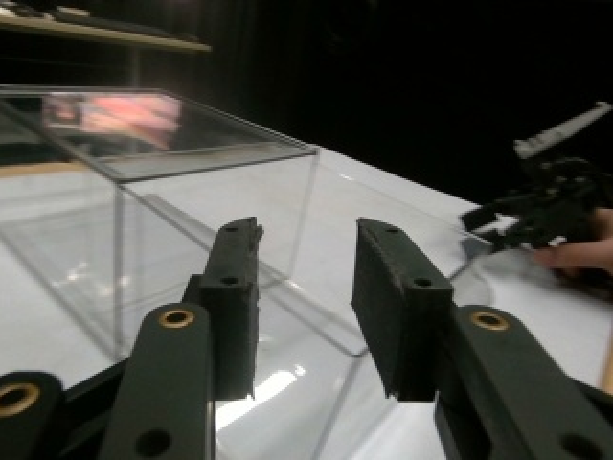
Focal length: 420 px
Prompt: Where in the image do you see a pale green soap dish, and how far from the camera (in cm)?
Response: I don't see any pale green soap dish in this image.

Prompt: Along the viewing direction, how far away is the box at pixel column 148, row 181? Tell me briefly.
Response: Maybe 19 cm.

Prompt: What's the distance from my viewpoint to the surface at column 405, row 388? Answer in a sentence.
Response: The camera is 8 cm from the surface at column 405, row 388.

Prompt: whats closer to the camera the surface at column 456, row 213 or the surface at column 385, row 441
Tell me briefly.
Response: The surface at column 385, row 441.

